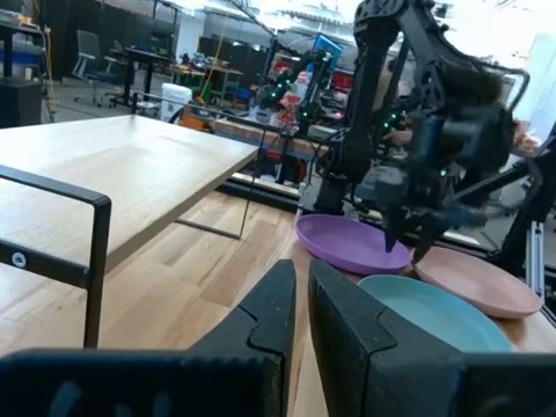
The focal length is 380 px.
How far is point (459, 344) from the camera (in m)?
0.465
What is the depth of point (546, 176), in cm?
69.4
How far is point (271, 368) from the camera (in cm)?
3.4
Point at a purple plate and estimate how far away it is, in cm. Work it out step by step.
Location: (339, 239)
Edges: (296, 227), (408, 264)
Size in pixels = sqrt((408 - 296)**2 + (264 - 227)**2) = 118 px
Physical size ~ 19.5 cm
Depth = focal length * physical size / size in pixels = 380 * 19.5 / 118 = 62.8 cm
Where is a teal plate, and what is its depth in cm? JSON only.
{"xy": [432, 308], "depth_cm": 53.4}
